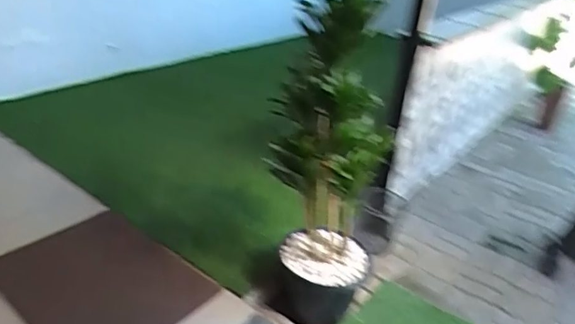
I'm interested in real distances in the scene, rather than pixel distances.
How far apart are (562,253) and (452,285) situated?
0.55 metres

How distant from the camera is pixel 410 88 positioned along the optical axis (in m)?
2.26

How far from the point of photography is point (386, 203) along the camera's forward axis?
240.6cm

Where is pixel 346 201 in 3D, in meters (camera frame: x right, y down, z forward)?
(0.245, 0.164, 2.048)

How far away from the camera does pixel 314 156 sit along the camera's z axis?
64.38 inches

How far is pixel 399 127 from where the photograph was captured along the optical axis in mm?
2262

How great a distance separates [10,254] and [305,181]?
4.310 feet

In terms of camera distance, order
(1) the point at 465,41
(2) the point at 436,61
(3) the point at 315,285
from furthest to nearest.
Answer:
(1) the point at 465,41
(2) the point at 436,61
(3) the point at 315,285

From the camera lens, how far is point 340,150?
1.71 m

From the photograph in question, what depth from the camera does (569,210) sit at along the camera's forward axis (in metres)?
2.49

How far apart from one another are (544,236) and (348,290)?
4.073 ft

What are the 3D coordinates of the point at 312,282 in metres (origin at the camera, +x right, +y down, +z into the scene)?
(0.094, 0.448, 1.831)

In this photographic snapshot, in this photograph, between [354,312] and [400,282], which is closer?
[354,312]

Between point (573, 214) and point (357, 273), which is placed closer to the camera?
point (357, 273)

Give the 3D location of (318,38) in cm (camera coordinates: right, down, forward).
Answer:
(10.8, -42.4, 167.2)

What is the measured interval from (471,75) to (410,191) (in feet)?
2.38

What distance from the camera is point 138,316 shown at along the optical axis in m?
1.93

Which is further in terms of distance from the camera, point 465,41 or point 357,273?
point 465,41

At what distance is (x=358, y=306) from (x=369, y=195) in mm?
561

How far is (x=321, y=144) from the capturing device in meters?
1.69

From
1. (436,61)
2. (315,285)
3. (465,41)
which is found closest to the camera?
(315,285)

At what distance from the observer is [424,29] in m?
2.00

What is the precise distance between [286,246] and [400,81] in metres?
0.97
